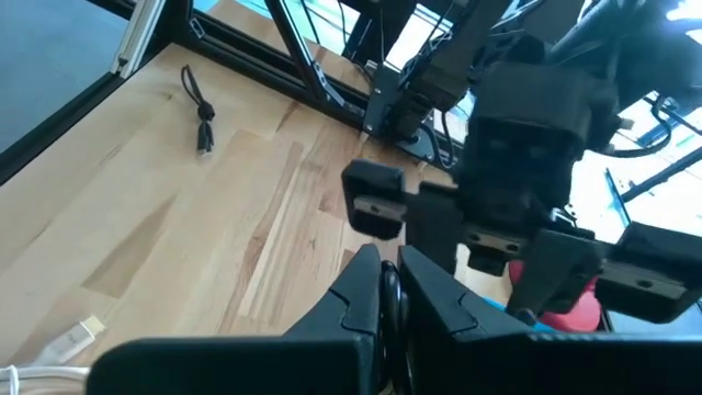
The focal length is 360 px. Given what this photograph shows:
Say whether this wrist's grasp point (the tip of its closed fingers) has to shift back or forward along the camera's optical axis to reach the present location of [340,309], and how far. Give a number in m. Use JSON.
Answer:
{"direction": "back", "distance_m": 0.043}

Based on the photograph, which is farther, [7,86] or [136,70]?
[136,70]

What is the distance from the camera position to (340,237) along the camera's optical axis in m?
0.438

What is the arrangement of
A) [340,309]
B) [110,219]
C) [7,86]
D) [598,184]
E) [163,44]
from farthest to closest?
[598,184] > [163,44] > [7,86] > [110,219] > [340,309]

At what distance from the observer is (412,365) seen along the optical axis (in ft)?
0.270

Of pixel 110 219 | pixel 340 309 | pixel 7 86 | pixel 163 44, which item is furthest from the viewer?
pixel 163 44

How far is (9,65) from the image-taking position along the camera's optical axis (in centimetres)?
38.4

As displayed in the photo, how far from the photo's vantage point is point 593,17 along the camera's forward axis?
195 mm

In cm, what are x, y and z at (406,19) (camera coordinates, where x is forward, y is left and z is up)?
(86.3, -11.7, 43.5)

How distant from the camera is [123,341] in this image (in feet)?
0.940

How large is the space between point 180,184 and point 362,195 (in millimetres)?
256

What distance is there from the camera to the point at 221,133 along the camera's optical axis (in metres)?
0.454

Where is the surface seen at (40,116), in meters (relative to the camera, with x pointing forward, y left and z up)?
(0.363, 0.328, 0.084)

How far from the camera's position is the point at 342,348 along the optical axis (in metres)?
0.035

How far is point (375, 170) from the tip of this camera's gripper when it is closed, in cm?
10.9

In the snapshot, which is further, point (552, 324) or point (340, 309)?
point (552, 324)

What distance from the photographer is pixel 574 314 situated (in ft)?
1.618

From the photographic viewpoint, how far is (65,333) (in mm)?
272

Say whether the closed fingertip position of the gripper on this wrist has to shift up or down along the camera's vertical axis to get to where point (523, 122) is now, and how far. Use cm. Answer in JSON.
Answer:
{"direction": "up", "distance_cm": 5.2}

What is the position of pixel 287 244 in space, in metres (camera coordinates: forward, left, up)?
(0.402, 0.079, -0.052)

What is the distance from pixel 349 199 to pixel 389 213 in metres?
0.027

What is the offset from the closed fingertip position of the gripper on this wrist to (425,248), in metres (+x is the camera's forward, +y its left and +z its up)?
(0.085, -0.026, -0.009)

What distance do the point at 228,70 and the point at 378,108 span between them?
24.1 cm

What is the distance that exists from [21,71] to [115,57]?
3.65 inches

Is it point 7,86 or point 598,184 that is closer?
point 7,86

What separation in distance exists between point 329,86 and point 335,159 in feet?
0.405

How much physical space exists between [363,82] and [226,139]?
311mm
